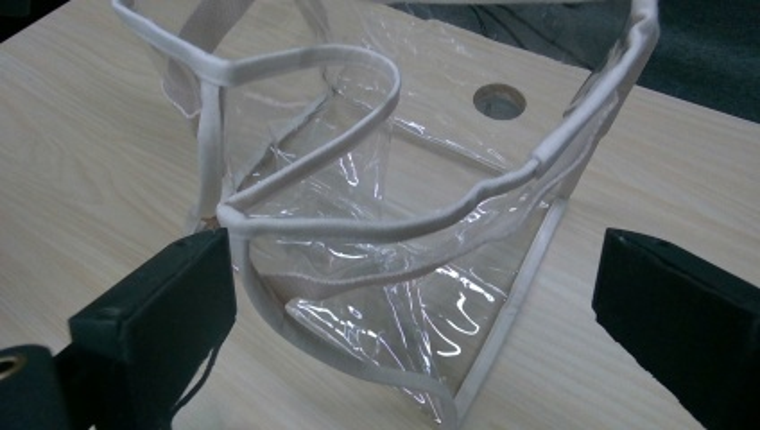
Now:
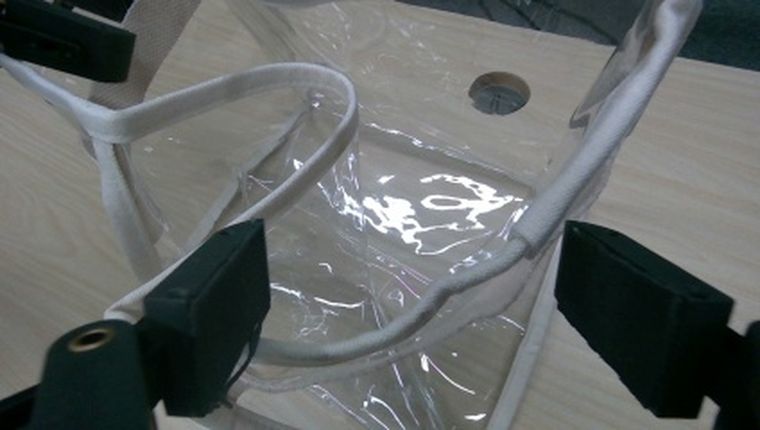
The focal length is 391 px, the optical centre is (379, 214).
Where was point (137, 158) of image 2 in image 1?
[166, 122]
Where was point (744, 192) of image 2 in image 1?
[691, 203]
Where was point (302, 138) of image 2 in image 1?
[323, 121]
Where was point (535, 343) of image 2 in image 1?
[514, 308]
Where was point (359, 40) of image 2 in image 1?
[379, 41]
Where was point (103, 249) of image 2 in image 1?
[130, 200]
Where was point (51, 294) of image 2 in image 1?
[79, 235]
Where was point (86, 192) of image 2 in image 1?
[115, 148]
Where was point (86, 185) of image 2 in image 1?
[116, 141]
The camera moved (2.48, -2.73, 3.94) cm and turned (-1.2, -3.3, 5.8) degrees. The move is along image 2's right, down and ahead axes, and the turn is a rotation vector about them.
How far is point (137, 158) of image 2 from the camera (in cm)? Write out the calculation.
In image 1: (166, 122)
Lens distortion: small
With the camera's turn undone = (166, 122) rotated by (1.2, 3.3, -5.8) degrees = (185, 137)
Parallax in x = 185 - 137 = 48 px
Pixels from centre = 185 - 379 = -194 px
Depth = (focal length · move right - pixels from centre · move ahead) / parallax = (391 · 2.48 - (-194) · 3.94) / 48 = (969.68 - (-764.36)) / 48 = 1734.04 / 48 = 36.1 cm
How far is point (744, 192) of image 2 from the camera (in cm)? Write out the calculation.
In image 1: (691, 203)
Lens distortion: small
With the camera's turn undone = (691, 203) rotated by (1.2, 3.3, -5.8) degrees = (727, 160)
Parallax in y = 160 - 192 = -32 px
Pixels from centre = 160 - 214 = -54 px
Depth = (focal length · move down - pixels from centre · move ahead) / parallax = (391 · (-2.73) - (-54) · 3.94) / (-32) = (-1067.43 - (-212.76)) / (-32) = -854.67 / (-32) = 26.7 cm
